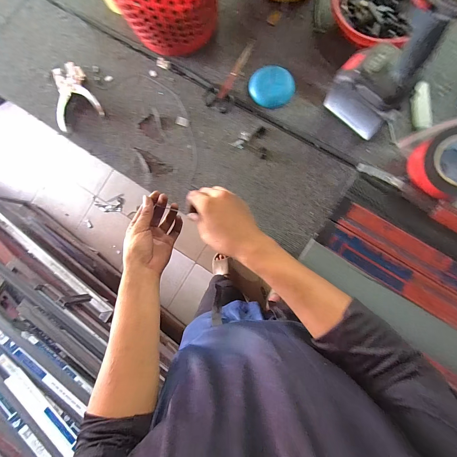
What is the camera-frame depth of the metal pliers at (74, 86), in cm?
56.7
